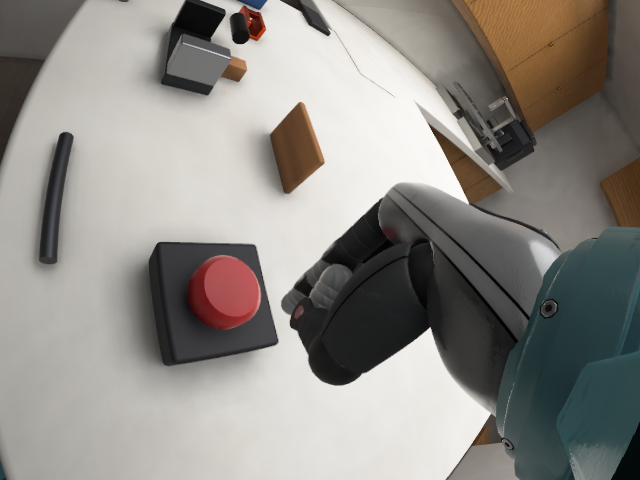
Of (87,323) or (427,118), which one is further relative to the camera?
(427,118)

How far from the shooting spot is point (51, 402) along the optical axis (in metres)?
0.12

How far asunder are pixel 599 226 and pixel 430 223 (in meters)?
3.91

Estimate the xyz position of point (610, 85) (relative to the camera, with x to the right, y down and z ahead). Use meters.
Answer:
(3.173, -1.688, 1.828)

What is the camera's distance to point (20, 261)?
144 millimetres

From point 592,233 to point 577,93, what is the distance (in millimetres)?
1576

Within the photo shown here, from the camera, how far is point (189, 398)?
0.20m

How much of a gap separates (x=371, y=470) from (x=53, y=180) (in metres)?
0.43

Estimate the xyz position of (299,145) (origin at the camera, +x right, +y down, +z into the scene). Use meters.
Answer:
(-0.025, -0.114, 0.347)

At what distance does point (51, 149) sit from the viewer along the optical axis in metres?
0.19

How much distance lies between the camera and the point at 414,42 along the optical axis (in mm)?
1666

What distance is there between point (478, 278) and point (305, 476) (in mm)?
273

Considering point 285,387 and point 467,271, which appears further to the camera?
point 285,387

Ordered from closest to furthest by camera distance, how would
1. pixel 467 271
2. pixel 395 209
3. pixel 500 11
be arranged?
1. pixel 467 271
2. pixel 395 209
3. pixel 500 11

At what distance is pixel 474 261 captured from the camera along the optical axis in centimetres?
6.4

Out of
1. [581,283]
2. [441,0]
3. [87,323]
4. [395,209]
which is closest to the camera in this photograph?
[581,283]

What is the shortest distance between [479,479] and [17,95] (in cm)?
335.4

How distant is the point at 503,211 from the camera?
328.9 cm

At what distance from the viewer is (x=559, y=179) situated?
2.73 m

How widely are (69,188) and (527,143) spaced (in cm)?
311.8

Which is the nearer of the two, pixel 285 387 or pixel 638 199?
pixel 285 387

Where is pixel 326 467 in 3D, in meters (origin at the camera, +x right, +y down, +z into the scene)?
(0.007, 0.228, 0.239)

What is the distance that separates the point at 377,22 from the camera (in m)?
1.47
